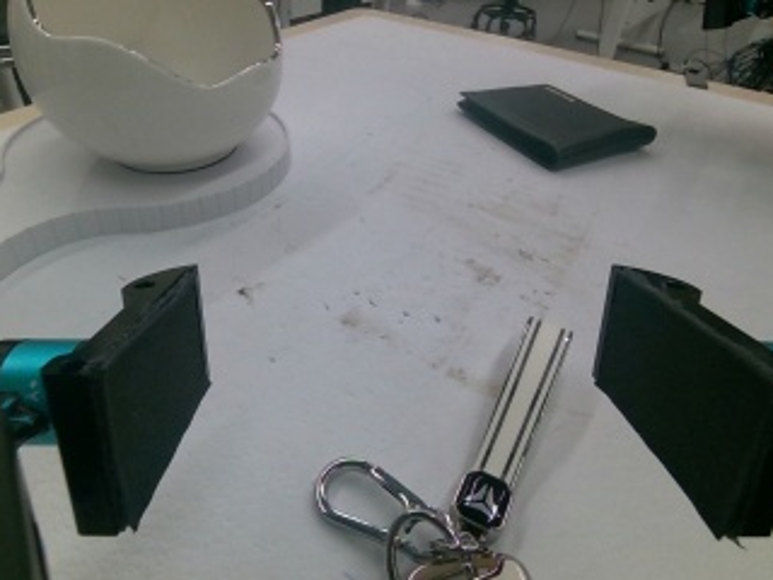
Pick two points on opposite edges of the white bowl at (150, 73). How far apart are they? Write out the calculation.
Physical size: about 12.1 cm
Edge pixels: (25, 85), (279, 85)
Apparent size = 279 - 25 = 254 px
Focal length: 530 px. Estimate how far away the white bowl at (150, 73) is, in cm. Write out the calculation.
Distance = focal length * physical size / apparent size = 530 * 12.1 / 254 = 25.2 cm
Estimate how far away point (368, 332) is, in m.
0.225
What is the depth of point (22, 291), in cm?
23.1
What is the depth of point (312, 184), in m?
0.318
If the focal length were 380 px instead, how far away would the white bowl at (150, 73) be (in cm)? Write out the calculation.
Distance = focal length * physical size / apparent size = 380 * 12.1 / 254 = 18.1 cm
